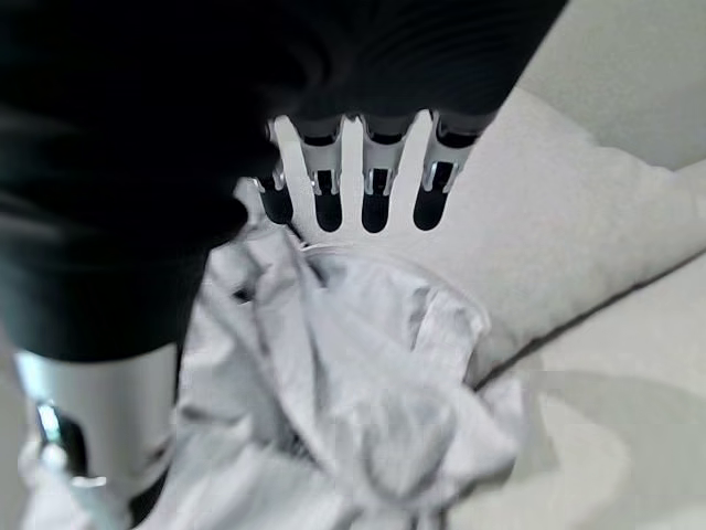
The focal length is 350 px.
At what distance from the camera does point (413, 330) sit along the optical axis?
320mm

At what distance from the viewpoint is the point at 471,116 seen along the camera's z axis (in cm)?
8.8

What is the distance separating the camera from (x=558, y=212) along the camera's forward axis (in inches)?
14.79

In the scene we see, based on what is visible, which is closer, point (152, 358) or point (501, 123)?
point (152, 358)

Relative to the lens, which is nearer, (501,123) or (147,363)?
(147,363)

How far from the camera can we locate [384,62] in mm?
63

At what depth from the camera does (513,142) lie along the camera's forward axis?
428mm

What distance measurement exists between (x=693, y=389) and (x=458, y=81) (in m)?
0.292

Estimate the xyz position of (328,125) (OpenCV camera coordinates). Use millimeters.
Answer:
(-3, -54, 119)

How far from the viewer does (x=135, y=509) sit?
0.074 meters

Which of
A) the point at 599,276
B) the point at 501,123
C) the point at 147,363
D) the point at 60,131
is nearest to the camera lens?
the point at 60,131

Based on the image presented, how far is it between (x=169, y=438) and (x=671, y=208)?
48.7 centimetres

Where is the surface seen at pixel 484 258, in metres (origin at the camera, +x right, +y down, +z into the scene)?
(0.155, -0.024, 0.366)

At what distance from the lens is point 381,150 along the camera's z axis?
0.152 m

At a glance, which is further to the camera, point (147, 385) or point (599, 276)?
point (599, 276)

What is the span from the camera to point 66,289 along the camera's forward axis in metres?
0.053

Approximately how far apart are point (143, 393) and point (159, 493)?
0.029m

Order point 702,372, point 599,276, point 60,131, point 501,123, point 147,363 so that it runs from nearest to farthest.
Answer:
point 60,131
point 147,363
point 702,372
point 599,276
point 501,123

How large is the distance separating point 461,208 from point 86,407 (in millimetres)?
402

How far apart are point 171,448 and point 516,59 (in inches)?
4.25

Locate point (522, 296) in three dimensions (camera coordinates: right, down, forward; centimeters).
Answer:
(18.3, 1.4, 34.4)

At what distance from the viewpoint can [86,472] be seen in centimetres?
6.7

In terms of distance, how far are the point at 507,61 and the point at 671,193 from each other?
0.440 meters
